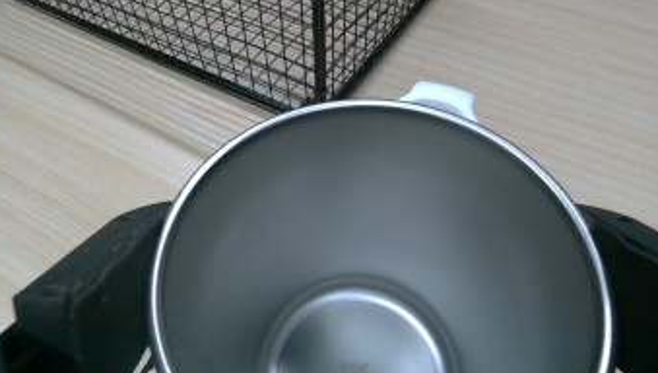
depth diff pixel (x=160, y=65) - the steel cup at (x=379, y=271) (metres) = 0.189
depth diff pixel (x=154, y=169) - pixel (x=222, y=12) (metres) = -0.079
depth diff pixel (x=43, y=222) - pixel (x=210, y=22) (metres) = -0.097
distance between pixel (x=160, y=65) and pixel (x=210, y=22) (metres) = 0.053
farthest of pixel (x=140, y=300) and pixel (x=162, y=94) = pixel (x=162, y=94)
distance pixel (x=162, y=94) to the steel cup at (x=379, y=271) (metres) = 0.225
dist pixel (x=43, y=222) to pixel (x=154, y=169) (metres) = 0.061
